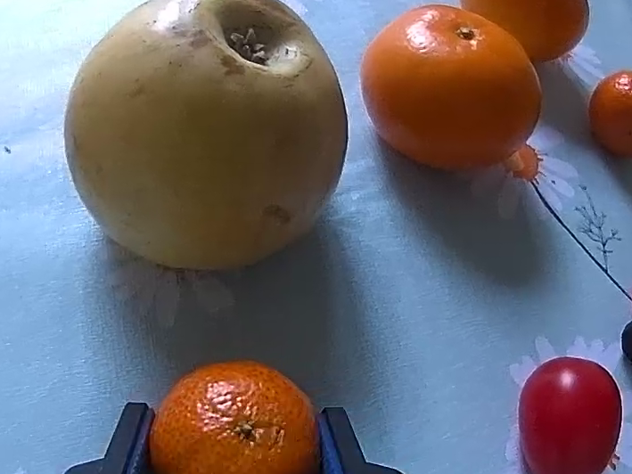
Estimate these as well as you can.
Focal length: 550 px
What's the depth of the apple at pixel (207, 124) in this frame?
Around 105mm
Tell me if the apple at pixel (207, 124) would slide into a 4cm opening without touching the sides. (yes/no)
No
